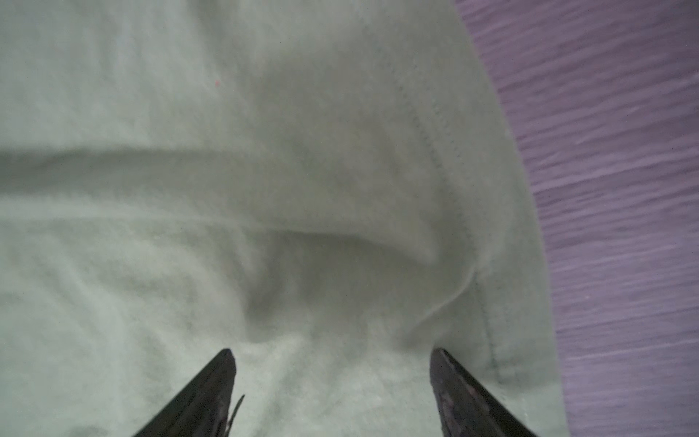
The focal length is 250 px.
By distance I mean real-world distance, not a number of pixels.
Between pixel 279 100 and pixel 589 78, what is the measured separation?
0.09 meters

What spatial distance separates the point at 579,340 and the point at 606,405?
0.103ft

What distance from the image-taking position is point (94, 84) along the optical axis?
80 millimetres

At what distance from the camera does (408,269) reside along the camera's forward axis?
90mm

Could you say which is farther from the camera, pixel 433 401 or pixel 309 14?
pixel 433 401

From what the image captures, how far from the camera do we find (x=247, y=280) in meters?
0.10

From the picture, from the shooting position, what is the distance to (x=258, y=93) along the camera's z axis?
0.254 feet

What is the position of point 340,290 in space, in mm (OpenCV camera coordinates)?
(1, 26, 95)

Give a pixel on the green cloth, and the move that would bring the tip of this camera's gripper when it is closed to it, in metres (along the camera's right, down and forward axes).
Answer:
(264, 188), offset (-0.025, -0.060, -0.008)

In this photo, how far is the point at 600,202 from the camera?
7.7cm

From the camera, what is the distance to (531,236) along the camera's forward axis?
8.2cm

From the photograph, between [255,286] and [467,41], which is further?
[255,286]

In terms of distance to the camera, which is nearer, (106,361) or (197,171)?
(197,171)

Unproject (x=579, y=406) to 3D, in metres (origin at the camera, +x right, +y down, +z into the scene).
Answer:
(0.096, 0.070, 0.097)

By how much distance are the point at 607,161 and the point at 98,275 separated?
183 millimetres

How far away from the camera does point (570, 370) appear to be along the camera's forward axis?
93mm

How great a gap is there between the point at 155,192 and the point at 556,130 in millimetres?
132

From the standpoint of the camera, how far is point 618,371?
0.09 metres
